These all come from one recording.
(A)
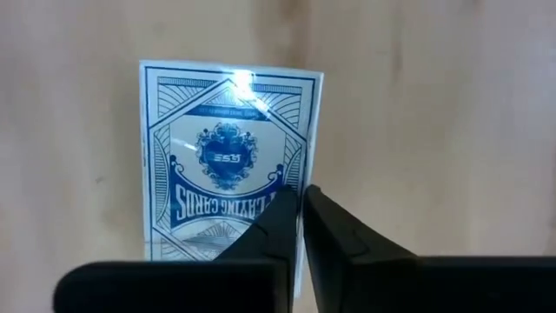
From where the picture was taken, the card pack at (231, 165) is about 10.1 centimeters away.
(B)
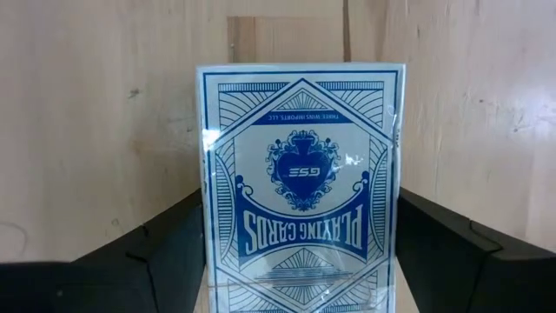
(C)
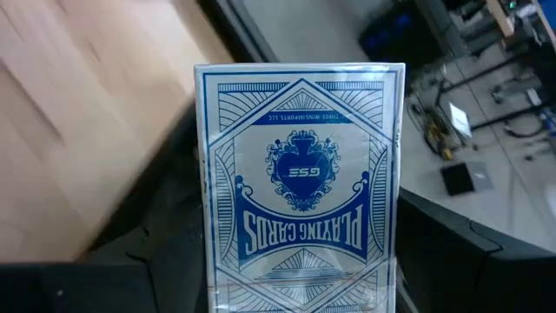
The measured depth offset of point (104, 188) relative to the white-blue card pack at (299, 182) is 5.4 centimeters.
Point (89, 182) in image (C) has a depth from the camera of 13.8 centimeters.
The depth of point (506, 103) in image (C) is 341.0 centimeters.
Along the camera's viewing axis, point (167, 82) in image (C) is 18.2 centimeters out.
